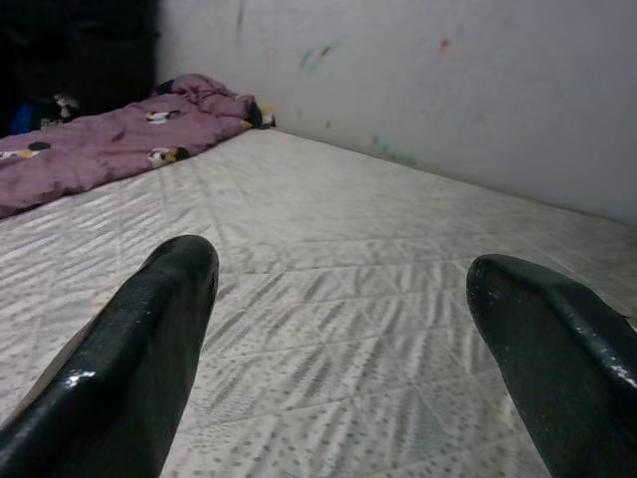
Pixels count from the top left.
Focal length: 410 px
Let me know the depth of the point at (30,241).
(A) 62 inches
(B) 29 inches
B
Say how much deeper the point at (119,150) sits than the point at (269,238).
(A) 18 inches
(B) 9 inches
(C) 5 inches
B
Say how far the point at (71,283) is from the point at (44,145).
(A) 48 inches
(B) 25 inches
B
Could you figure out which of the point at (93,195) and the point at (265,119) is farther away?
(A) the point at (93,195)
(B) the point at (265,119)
B
